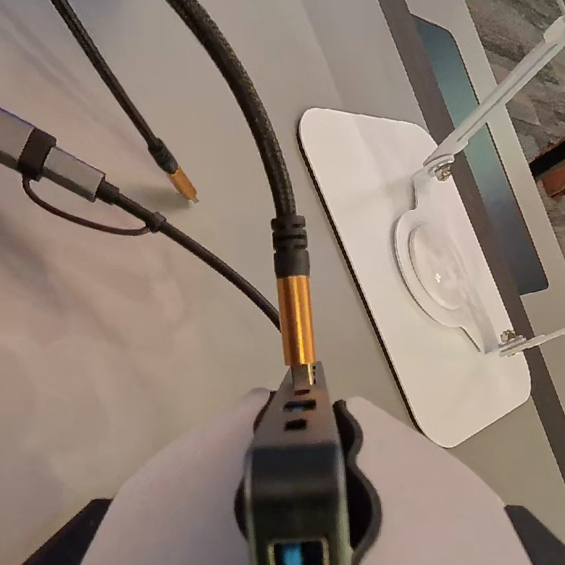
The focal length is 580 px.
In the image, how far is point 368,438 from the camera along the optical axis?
0.10 meters

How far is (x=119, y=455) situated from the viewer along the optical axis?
8.52 inches

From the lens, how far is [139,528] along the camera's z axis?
0.08 m

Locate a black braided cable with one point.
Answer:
[208, 33]

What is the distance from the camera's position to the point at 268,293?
0.31 m

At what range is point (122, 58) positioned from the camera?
0.32m

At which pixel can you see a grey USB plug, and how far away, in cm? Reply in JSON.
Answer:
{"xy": [20, 146], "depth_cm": 22.4}

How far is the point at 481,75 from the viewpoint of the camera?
0.64m

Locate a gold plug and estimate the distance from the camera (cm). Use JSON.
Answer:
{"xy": [295, 316], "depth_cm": 12.1}

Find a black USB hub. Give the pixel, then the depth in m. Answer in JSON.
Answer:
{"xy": [300, 492], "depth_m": 0.058}

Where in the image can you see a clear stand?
[366, 173]

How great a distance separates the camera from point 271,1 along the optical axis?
0.43m

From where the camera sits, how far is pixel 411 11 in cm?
57.7
